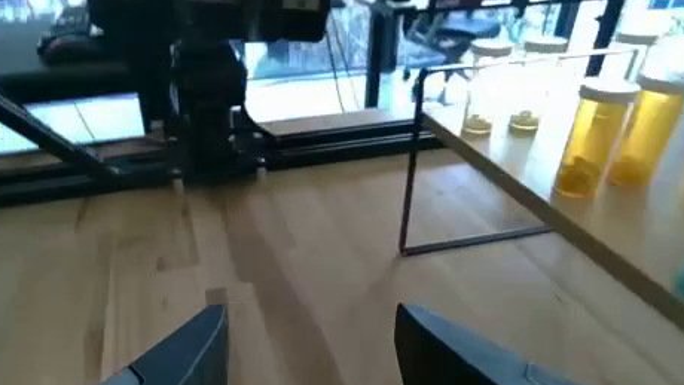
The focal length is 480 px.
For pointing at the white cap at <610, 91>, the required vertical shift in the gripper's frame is up.
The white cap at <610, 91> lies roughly 227 mm from the fingertips.
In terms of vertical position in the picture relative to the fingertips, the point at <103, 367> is further down.
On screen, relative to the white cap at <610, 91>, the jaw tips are lower.
